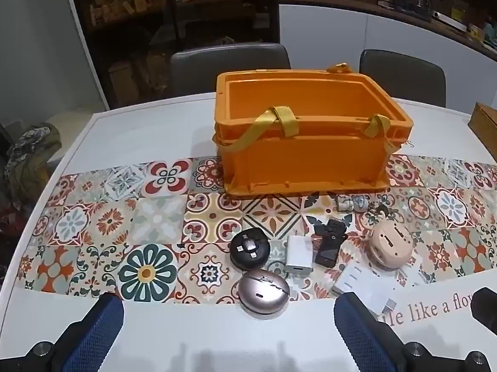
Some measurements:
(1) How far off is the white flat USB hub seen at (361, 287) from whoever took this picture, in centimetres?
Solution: 29.2 cm.
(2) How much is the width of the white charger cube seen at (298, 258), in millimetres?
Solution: 36 mm.
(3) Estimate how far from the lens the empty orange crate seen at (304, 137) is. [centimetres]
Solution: 32.2 cm.
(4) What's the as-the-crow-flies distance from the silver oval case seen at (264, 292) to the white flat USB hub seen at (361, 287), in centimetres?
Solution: 12.6 cm.
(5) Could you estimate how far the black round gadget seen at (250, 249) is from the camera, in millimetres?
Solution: 333 mm.
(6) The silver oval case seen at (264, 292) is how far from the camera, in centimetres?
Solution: 29.3 cm.
